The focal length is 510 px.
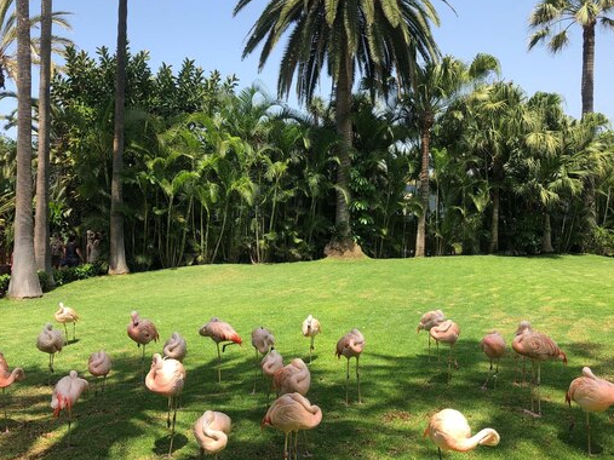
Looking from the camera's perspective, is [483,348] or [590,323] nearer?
[483,348]

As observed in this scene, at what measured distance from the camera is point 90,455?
4.44 meters

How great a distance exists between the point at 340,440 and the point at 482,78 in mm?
19735

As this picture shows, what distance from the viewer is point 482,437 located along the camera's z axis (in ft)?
11.4

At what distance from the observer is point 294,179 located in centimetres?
2038

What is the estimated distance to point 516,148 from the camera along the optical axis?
66.7 ft

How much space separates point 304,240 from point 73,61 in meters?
12.4

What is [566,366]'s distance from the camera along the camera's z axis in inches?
268

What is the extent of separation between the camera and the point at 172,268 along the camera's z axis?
19.4m

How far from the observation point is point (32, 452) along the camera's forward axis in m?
4.61

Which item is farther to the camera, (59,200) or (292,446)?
(59,200)

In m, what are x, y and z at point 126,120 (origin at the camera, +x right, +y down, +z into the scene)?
(-6.70, -4.06, 19.19)

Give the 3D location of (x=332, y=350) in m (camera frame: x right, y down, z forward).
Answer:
(0.40, 1.91, 8.02)

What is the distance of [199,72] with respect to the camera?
23666 mm

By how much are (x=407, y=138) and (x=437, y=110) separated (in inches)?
62.9

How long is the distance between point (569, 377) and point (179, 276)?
13256 millimetres

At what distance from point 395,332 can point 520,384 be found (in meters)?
3.22

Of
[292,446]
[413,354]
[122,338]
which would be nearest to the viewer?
[292,446]

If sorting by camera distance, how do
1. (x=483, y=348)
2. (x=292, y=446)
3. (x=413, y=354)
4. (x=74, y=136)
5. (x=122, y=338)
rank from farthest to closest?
(x=74, y=136) → (x=122, y=338) → (x=413, y=354) → (x=483, y=348) → (x=292, y=446)

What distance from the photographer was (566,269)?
671 inches

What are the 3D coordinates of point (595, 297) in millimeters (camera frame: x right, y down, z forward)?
(6859, 1600, 12063)

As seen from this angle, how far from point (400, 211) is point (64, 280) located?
13.1 m

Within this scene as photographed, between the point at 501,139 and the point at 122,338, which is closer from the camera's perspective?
the point at 122,338
